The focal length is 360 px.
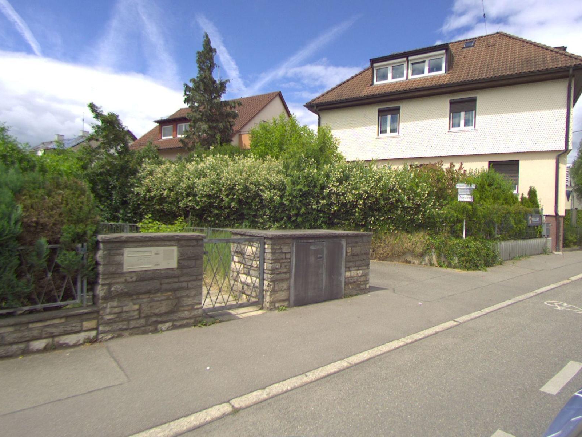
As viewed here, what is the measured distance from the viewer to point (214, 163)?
1282 cm

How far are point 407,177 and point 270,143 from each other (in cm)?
705

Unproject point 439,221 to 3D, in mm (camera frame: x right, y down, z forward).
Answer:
(4190, 92, 10108)

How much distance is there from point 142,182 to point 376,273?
8.86m

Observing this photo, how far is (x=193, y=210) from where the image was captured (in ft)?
41.9

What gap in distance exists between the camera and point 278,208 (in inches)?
458

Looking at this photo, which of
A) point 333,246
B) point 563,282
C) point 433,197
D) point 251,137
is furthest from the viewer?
point 251,137

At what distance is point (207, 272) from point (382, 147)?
1342 centimetres

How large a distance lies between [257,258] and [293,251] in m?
0.60

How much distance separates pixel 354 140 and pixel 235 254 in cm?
1498

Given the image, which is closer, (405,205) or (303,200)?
(405,205)

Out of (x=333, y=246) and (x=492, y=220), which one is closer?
(x=333, y=246)

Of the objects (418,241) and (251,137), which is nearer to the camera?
(418,241)

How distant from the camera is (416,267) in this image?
931 cm

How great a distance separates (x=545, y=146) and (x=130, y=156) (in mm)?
16380

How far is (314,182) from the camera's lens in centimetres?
1108

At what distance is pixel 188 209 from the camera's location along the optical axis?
42.5ft

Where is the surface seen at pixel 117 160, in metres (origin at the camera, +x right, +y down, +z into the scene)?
(-6.24, -2.02, 13.09)

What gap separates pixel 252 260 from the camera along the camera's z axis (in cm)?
571

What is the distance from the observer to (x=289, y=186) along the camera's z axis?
10.8m

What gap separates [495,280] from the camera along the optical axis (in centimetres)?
813

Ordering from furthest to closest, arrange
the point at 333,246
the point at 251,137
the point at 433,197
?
the point at 251,137, the point at 433,197, the point at 333,246

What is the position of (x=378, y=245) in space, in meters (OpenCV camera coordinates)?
(2.56, 0.75, 10.53)
